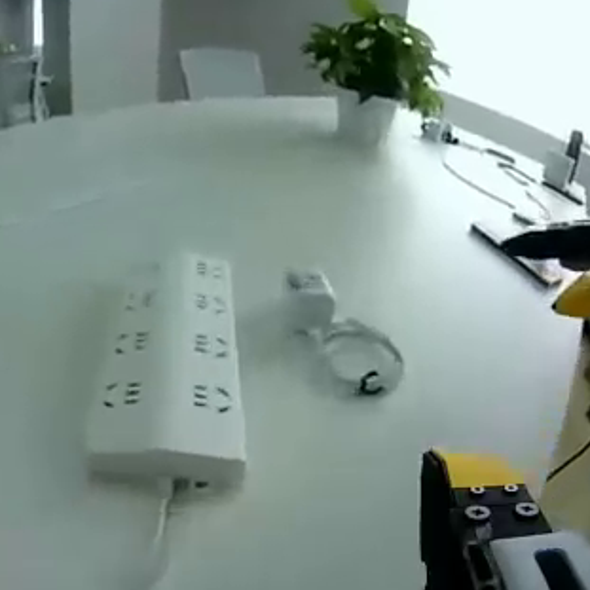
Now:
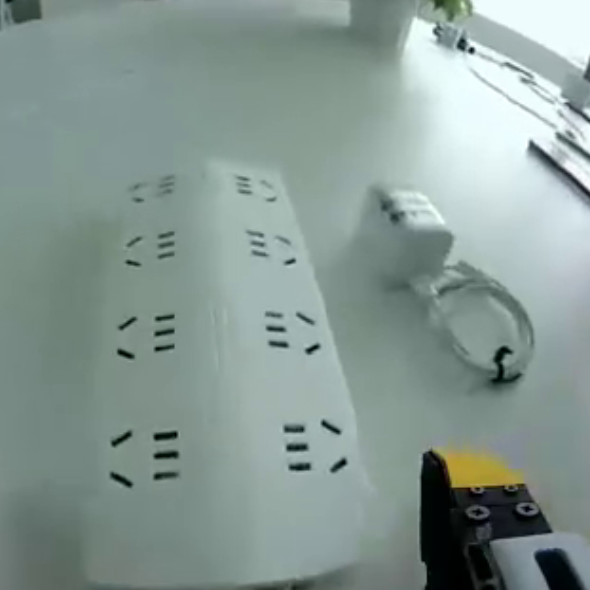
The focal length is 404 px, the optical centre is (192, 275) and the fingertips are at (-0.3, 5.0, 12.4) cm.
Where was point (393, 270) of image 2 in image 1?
[296, 323]
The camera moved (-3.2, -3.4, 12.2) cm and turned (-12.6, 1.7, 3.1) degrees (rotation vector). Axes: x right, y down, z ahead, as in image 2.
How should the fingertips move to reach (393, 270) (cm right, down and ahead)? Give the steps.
In image 1: (296, 323)
Lens distortion: too large to triangulate
Estimated depth ~ 18.9 cm
Right of the camera ~ 10.3 cm
Down from the camera ~ -0.3 cm
From the fingertips = (right, down, depth) - fingertips = (10.3, -0.3, 18.9) - (-0.3, 5.0, 12.4) = (10.6, -5.3, 6.5) cm
Between the fingers? no
